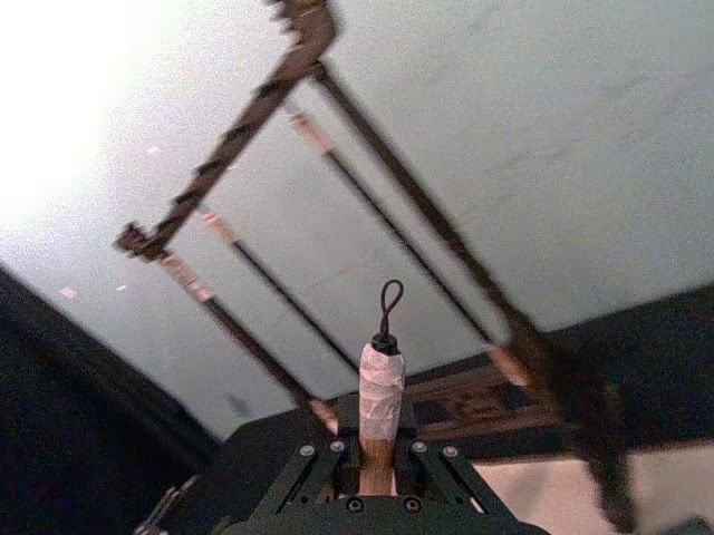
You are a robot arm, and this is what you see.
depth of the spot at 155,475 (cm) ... 94.6
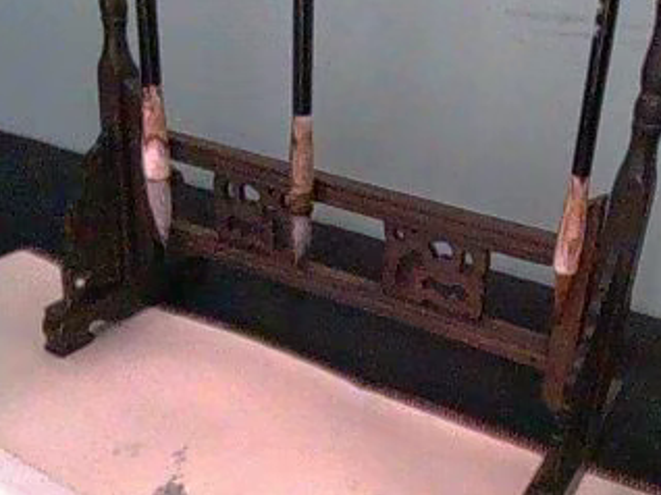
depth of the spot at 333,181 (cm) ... 35.8
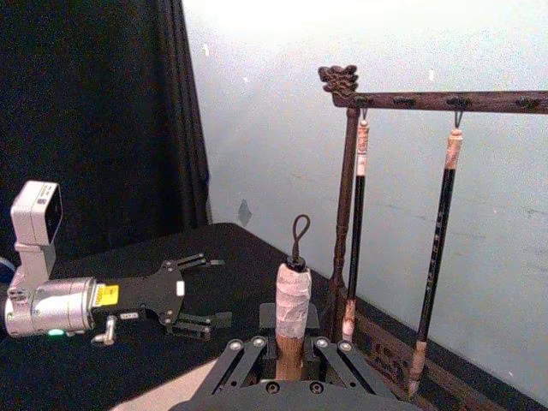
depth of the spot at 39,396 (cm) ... 41.1
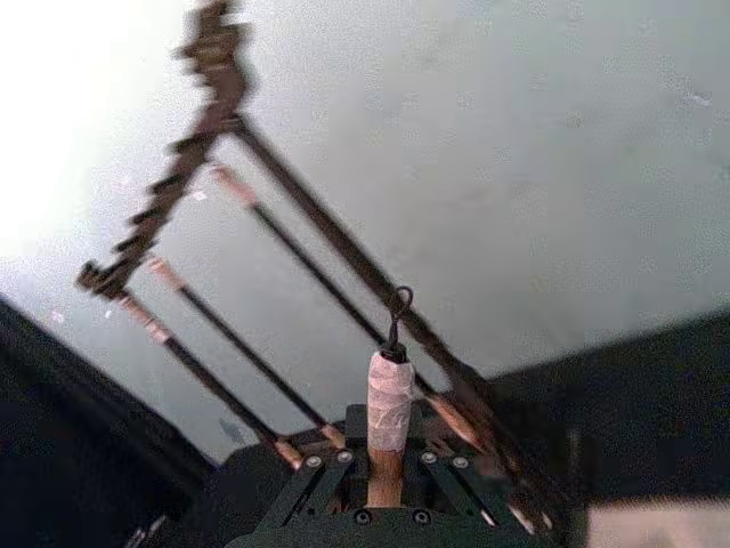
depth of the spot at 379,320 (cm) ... 51.4
